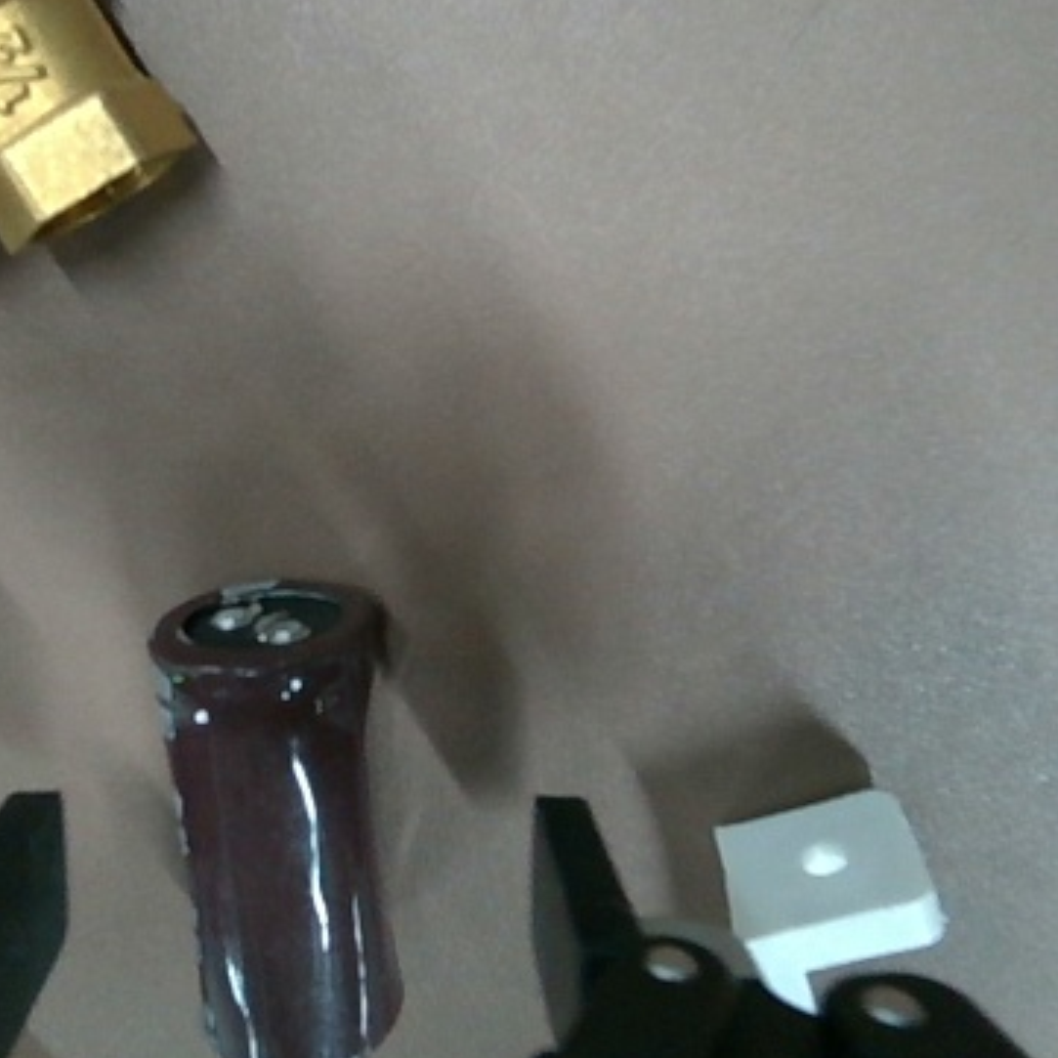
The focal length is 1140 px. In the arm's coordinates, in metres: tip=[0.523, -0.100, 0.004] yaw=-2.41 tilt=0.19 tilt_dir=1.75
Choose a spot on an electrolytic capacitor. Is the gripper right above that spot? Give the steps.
Electrolytic capacitor: at (274, 868)
Where the gripper would land: (295, 884)
Gap right in the picture ~ 0.001 m
Gap up in the picture ~ 0.016 m
Picture right, in the arm's axes = (cos(yaw), sin(yaw)) = (cos(-2.41), sin(-2.41)) = (-0.744, -0.668)
Picture up, in the arm's axes = (-sin(yaw), cos(yaw)) = (0.668, -0.744)
Move = gap right * picture right + gap up * picture up = 0.001 * (-0.744, -0.668) + 0.016 * (0.668, -0.744) = (0.010, -0.013) m
New position = tip + move = (0.523, -0.100) + (0.010, -0.013) = (0.533, -0.113) m
Distance to move = sqrt(0.010**2 + (-0.013)**2) = 0.016 m
Lined up (within 0.02 m)? 0.016 < 0.02, so yes
